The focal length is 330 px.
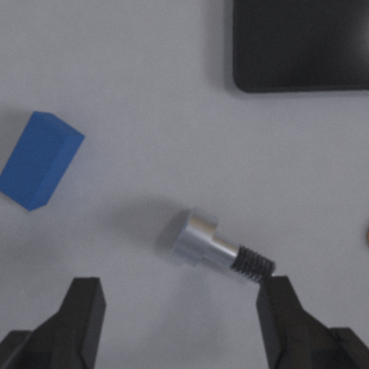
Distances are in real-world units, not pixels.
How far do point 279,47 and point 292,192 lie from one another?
0.254 feet

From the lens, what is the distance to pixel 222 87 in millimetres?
180

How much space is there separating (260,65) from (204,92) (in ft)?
0.11

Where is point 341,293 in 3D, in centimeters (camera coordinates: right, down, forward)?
(9.1, 6.3, 18.9)

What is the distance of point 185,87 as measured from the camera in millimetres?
183

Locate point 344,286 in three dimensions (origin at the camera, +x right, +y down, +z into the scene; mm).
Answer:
(93, 59, 188)

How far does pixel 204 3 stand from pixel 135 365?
0.22 metres

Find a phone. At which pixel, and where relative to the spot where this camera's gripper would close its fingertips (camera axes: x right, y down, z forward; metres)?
(331,45), offset (0.074, -0.111, 0.029)

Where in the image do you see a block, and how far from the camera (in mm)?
(39, 161), 179 mm

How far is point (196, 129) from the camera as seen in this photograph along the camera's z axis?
7.31 inches

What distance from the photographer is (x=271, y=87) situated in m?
0.17

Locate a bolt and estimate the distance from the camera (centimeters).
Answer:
(218, 248), 17.1 centimeters

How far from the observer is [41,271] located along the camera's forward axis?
21.3 centimetres

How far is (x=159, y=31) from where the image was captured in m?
0.18

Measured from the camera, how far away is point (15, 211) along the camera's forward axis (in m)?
0.21

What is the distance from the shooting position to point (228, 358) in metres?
0.20

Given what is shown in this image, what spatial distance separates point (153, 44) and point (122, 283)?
0.14 m
